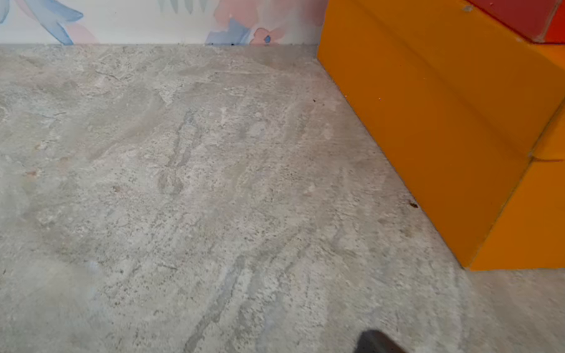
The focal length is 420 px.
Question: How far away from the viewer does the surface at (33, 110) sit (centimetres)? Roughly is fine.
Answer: 31cm

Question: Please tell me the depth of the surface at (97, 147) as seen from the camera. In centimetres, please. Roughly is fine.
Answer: 30cm

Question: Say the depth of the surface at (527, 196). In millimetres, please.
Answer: 247mm

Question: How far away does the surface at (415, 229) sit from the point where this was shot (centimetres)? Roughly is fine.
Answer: 30cm

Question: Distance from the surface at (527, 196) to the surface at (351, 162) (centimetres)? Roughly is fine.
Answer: 11cm

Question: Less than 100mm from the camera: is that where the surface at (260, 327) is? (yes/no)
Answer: no

